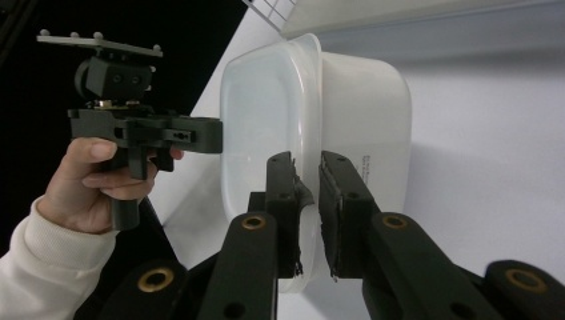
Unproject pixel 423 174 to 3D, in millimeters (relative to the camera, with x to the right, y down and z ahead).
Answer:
(87, 9, 178)

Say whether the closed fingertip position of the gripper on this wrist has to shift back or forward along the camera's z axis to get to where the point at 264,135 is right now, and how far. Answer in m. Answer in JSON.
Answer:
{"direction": "forward", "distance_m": 0.056}

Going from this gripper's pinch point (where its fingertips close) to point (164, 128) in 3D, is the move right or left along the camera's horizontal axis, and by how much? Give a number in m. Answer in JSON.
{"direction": "left", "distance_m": 0.098}

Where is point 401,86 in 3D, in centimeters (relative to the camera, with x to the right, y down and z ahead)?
(6.3, -3.9, 15.3)

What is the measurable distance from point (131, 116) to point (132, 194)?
7.6 centimetres

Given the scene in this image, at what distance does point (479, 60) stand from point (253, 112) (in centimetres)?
14.4

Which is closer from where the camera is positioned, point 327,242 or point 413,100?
point 327,242

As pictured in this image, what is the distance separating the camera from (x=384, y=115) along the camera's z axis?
0.469 feet

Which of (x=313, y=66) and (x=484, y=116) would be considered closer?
(x=313, y=66)

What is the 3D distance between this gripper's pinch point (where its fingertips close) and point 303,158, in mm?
7

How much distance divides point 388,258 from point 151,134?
203mm

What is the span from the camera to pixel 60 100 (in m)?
0.90

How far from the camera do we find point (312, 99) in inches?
4.37

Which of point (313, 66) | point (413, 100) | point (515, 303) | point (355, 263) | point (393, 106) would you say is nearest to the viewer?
point (515, 303)

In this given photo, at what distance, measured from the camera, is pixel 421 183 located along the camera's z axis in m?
0.18

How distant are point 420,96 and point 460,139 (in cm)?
4.5

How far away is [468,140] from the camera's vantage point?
0.545ft

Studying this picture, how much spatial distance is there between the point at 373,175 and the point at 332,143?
0.04 metres

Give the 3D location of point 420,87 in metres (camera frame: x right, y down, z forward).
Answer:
(0.097, -0.051, 0.203)

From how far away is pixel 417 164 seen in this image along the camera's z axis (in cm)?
18.2

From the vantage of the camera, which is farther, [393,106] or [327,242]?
[393,106]

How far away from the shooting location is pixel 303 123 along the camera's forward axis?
11.2 cm

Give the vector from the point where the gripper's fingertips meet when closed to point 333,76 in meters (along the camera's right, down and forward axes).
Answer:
(0.014, -0.042, 0.013)

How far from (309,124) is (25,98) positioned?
1.09 m

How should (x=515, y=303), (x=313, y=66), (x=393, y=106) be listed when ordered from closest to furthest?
(x=515, y=303), (x=313, y=66), (x=393, y=106)

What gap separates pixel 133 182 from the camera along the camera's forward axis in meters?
0.26

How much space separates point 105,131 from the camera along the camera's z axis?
0.22m
